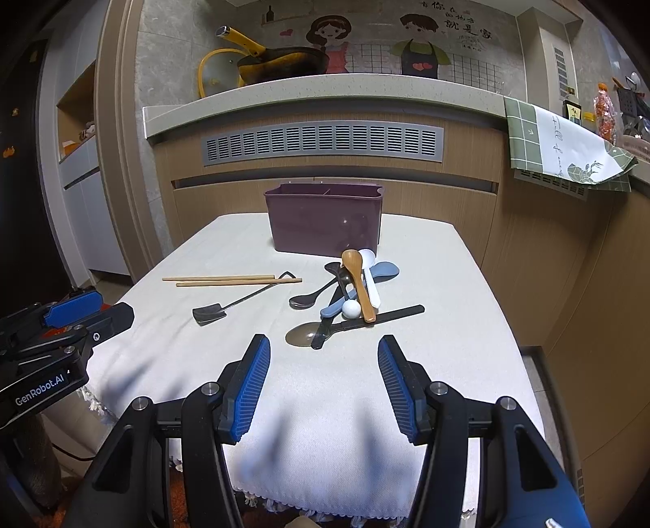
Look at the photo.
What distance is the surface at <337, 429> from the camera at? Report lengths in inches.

About 7 inches

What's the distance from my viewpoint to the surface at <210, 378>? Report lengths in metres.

About 0.22 metres

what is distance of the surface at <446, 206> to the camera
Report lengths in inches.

About 20 inches

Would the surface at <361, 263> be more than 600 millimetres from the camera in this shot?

No

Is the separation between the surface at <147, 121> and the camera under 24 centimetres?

No

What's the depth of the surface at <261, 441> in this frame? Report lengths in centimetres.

About 16 centimetres

